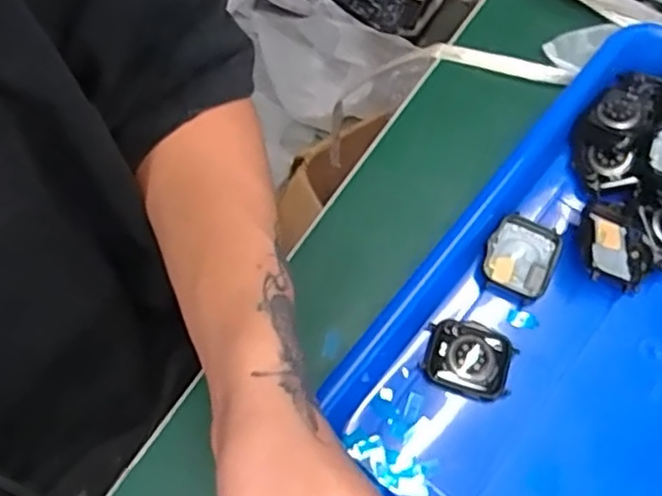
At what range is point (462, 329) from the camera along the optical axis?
35.6 centimetres

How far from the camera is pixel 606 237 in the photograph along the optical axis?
37.0cm

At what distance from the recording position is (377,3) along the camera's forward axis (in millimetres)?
1064

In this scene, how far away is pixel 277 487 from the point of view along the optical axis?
0.229m

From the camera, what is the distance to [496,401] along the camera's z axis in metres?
0.357

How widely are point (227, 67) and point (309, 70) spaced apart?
85.3 centimetres

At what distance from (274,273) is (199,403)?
4.40 inches

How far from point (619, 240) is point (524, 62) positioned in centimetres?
12.5

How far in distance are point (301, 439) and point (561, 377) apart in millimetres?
182

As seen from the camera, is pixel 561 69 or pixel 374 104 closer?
pixel 561 69

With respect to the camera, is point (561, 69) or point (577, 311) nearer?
point (577, 311)

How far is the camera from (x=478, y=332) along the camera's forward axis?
356 millimetres

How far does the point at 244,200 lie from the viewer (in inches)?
12.77

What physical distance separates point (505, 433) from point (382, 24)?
0.848 m

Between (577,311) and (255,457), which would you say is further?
(577,311)

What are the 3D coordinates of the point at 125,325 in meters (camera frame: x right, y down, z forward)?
(-0.128, 0.048, 0.413)

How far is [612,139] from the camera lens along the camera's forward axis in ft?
1.234

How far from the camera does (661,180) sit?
356 millimetres

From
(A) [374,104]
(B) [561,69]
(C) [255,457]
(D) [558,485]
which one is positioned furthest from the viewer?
(A) [374,104]

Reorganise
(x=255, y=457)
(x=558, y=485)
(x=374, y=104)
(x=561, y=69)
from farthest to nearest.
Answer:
(x=374, y=104) → (x=561, y=69) → (x=558, y=485) → (x=255, y=457)

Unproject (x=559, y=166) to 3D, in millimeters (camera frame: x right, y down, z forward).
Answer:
(135, -48, 391)

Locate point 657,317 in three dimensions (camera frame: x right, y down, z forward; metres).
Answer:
(0.178, 0.038, 0.361)

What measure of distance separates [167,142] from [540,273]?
216 mm
